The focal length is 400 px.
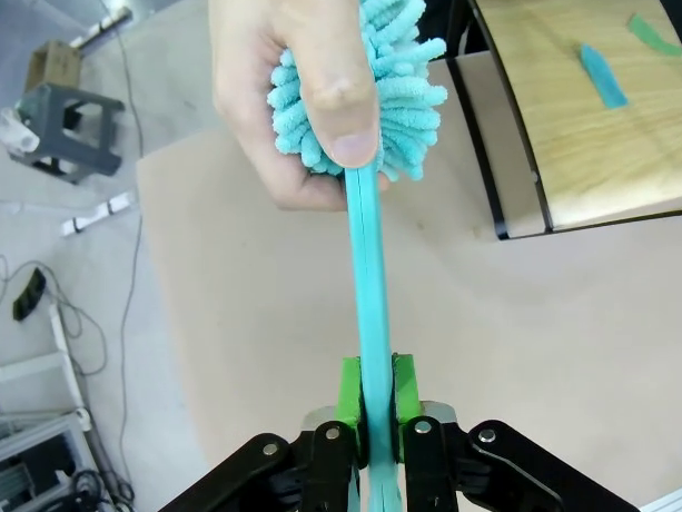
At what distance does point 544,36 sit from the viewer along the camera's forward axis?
23.2 centimetres

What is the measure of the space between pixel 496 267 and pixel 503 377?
11.9 cm

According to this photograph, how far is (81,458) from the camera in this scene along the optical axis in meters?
1.412

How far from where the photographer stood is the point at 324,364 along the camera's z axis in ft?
1.394

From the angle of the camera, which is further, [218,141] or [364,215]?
[218,141]

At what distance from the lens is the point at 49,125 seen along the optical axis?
1.157 metres

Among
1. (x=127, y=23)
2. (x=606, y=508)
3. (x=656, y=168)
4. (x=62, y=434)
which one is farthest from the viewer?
(x=127, y=23)

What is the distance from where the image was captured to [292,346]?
431 mm

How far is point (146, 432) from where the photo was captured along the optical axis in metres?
1.496

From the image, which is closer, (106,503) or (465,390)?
(465,390)

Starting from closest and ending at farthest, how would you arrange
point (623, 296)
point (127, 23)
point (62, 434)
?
1. point (623, 296)
2. point (62, 434)
3. point (127, 23)

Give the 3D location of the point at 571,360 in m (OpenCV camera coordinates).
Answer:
(0.250, 0.111, 0.378)

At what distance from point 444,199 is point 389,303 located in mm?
121

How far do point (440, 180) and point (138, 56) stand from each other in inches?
70.27

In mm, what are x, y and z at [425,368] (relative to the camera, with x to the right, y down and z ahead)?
(89, 119, 406)

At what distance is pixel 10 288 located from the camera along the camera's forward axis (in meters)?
1.679

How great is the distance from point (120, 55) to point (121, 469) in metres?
1.974

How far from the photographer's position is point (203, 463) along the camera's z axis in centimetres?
144.3

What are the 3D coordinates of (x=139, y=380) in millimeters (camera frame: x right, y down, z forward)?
(-852, 512, 1498)

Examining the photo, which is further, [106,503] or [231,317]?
[106,503]

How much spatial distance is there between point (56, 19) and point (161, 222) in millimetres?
2046

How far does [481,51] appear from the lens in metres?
0.401

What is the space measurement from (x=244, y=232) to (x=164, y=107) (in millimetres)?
1394
